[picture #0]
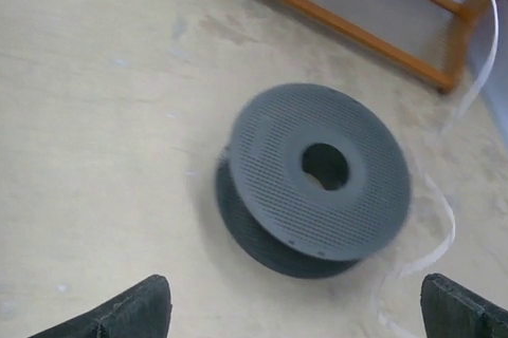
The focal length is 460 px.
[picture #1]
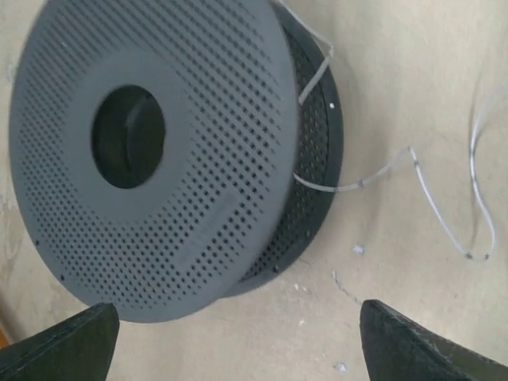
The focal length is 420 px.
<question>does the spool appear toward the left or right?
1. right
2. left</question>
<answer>2</answer>
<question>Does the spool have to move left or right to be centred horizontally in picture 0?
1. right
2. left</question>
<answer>2</answer>
